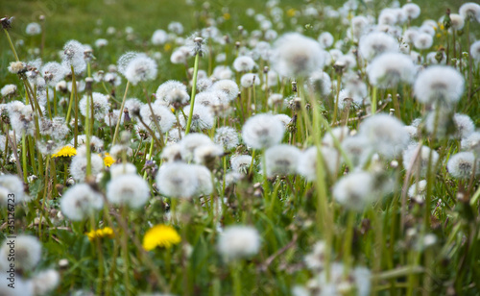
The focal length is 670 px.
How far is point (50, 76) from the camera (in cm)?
101.7
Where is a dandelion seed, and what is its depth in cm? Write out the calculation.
Location: (297, 56)
Edge pixels: (272, 54), (324, 58)
Span in the image = √((324 - 272)² + (58 - 54)²) = 52 px
Actual span ≈ 4.6 cm
Depth = focal length × actual span / span in the image = 670 × 4.6 / 52 = 59.3 cm
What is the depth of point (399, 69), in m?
0.610
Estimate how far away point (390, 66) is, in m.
0.612
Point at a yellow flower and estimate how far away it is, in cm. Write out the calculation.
Location: (160, 237)
Edge pixels: (143, 240), (178, 234)
Span in the image = √((178 - 143)² + (240 - 234)²) = 36 px
Actual span ≈ 3.4 cm
Depth = focal length × actual span / span in the image = 670 × 3.4 / 36 = 63.3 cm
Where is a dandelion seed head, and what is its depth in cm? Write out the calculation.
Location: (439, 86)
Edge pixels: (414, 87), (464, 83)
Span in the image = √((464 - 414)² + (87 - 83)²) = 50 px
Actual span ≈ 4.5 cm
Depth = focal length × actual span / span in the image = 670 × 4.5 / 50 = 60.3 cm
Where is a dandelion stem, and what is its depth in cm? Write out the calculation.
Location: (193, 92)
Edge pixels: (187, 134), (198, 53)
Span in the image = √((198 - 187)² + (134 - 53)²) = 82 px
Actual span ≈ 10.6 cm
Depth = focal length × actual span / span in the image = 670 × 10.6 / 82 = 86.6 cm
